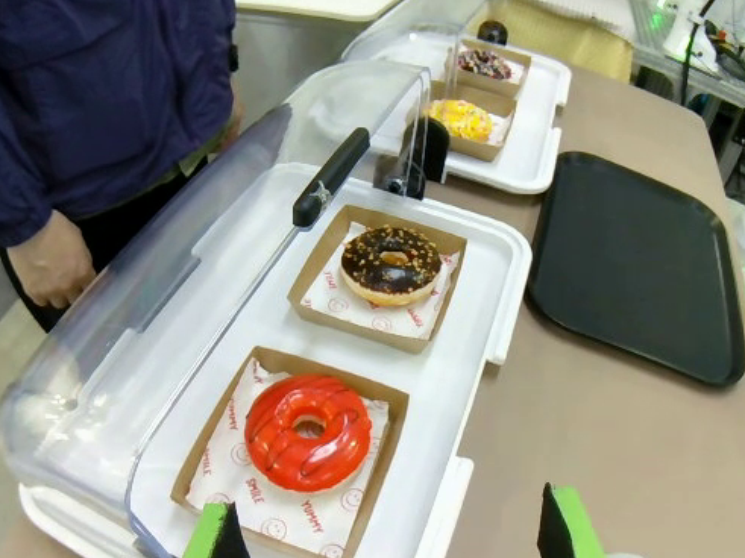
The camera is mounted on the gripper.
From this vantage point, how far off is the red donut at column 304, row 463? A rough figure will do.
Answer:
37 cm
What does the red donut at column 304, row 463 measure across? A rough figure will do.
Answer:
9 cm
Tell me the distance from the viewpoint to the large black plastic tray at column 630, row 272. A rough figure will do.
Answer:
56 cm
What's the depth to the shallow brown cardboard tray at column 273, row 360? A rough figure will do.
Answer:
43 cm
